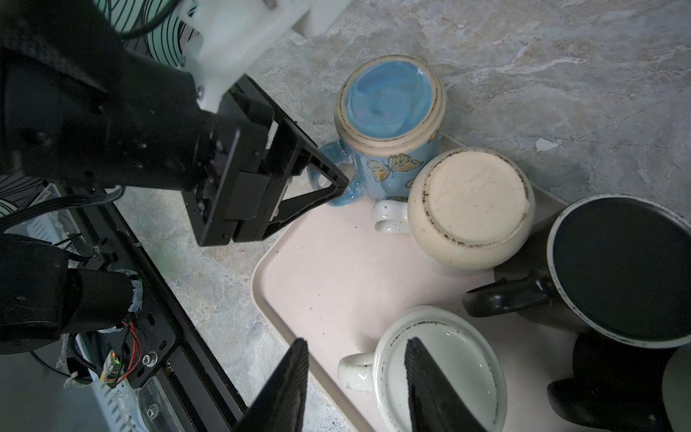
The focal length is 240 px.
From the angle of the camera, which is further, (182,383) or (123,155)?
(182,383)

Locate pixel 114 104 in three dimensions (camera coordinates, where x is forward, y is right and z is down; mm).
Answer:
(91, -90, -38)

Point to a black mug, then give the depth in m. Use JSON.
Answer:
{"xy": [621, 269], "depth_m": 0.136}

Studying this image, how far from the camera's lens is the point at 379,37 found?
35.2 cm

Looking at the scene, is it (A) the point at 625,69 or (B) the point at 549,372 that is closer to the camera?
(B) the point at 549,372

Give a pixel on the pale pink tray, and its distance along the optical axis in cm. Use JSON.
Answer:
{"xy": [336, 269], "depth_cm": 26.6}

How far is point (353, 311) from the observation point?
0.251m

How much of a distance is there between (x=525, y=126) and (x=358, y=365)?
284 mm

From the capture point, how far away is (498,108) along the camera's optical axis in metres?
0.282

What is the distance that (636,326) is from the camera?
12.7 centimetres

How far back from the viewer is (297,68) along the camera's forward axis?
370 millimetres

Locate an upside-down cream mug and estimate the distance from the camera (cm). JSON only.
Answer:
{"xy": [471, 202], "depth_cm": 16.8}

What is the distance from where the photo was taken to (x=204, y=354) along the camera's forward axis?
0.272m

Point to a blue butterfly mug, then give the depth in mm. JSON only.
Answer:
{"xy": [391, 100], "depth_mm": 179}

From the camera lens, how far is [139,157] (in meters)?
0.102

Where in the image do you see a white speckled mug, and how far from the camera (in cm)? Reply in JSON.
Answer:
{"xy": [461, 360], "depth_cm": 15.2}

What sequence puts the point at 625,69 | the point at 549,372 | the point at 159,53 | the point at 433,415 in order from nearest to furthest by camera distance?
the point at 433,415 < the point at 549,372 < the point at 625,69 < the point at 159,53

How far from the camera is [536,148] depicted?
0.854 feet

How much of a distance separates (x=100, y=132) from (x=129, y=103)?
14 millimetres

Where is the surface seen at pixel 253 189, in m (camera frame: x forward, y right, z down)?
(0.122, -0.051, -0.010)

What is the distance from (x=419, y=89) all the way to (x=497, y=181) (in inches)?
3.21

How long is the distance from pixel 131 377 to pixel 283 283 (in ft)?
0.644
